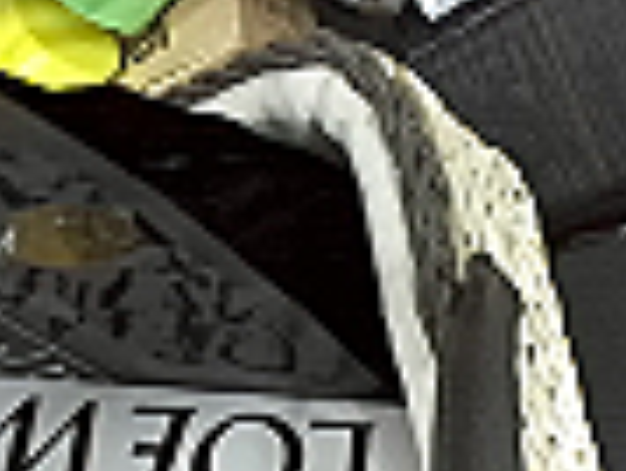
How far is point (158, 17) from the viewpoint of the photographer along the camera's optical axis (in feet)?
2.02

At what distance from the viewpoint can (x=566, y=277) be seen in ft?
1.52

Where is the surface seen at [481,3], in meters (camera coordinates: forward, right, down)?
(0.592, 0.163, -0.223)

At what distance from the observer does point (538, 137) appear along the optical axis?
0.74m

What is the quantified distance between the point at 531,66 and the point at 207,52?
1.336ft

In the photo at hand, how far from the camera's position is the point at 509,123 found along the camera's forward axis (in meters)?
0.77

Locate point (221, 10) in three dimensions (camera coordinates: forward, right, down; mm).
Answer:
(573, -81, -202)

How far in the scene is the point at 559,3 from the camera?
0.74 meters

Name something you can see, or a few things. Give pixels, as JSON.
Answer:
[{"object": "white box", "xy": [101, 453]}]

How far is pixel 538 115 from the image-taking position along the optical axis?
74.6cm

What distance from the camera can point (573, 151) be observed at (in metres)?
0.72

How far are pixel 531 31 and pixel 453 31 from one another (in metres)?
0.20

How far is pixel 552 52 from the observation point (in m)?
0.74

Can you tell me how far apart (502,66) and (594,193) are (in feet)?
0.66

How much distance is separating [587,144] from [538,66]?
4.61 inches
